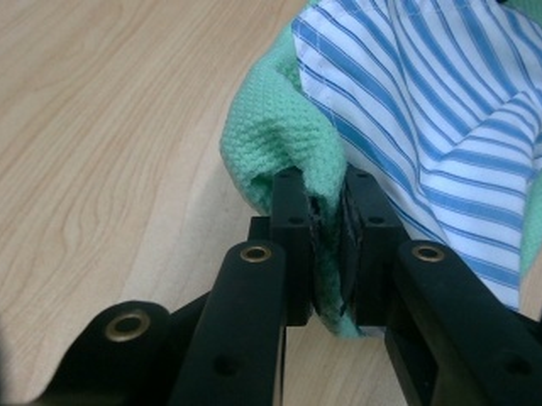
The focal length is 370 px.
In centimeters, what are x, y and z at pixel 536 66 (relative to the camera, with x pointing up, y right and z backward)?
(4.8, 9.4, -12.3)

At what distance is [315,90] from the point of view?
102 millimetres

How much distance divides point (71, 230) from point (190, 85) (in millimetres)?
95

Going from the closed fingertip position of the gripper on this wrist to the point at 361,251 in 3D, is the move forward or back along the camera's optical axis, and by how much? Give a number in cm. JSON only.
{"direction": "back", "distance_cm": 3.5}

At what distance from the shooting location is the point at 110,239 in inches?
6.64

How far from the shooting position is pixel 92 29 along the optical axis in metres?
0.230

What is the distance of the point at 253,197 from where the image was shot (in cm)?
10.5

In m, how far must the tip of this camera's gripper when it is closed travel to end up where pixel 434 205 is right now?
0.035

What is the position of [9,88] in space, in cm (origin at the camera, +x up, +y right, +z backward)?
(6.4, -14.6, -21.5)

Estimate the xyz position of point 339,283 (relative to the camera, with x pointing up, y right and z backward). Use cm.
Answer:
(-2.1, 1.8, -9.4)

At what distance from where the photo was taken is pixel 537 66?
0.404ft

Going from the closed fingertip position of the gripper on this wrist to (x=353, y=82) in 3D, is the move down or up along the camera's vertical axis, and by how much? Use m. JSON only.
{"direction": "up", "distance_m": 0.036}

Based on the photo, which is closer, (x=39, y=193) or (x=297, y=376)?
(x=297, y=376)

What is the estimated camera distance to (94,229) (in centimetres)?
17.2

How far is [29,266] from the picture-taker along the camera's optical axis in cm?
16.7

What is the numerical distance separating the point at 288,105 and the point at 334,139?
1.5 cm

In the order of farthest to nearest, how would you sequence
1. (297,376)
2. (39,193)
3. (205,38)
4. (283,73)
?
(205,38) > (39,193) > (297,376) > (283,73)

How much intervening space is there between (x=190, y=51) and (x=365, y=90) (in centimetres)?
14.4

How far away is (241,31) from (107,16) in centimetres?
8.7

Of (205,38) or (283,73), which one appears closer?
(283,73)

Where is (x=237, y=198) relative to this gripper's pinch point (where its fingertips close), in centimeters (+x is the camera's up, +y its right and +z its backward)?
(0.4, -3.2, -6.1)

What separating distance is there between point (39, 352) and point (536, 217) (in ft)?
0.677

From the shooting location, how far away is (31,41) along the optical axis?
0.757ft

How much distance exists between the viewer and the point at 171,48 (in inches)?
8.55

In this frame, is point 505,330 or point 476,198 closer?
point 505,330

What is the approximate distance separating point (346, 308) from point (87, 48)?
0.219 m

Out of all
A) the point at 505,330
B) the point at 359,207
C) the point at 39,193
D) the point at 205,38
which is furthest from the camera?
the point at 205,38
